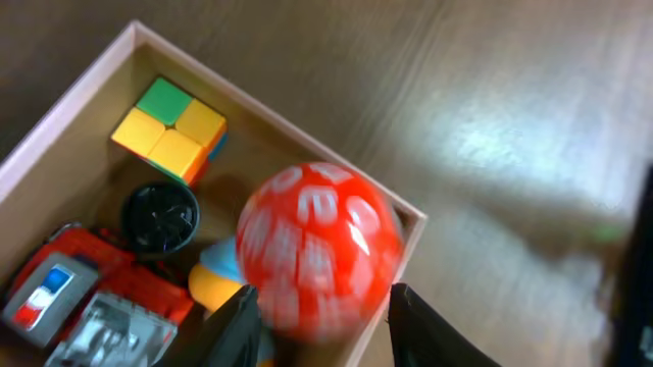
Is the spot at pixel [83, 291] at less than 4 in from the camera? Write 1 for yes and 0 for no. 0
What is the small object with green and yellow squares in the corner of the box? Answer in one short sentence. It looks like a small puzzle cube.
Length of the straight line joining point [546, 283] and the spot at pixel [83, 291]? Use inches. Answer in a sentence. As the crow flies, point [546, 283] to the spot at pixel [83, 291] is 14.9 in.
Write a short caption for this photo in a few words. Gripper over a box of toys
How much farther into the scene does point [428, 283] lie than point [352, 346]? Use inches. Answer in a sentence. Relative to the camera, point [428, 283] is deeper than point [352, 346] by 4.8 in.
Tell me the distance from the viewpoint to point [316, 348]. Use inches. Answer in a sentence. The distance from the camera to point [316, 348] is 8.3 in.
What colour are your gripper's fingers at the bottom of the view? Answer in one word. Black
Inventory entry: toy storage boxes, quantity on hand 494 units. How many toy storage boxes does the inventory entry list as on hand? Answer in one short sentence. The entry lists 494 units on hand.
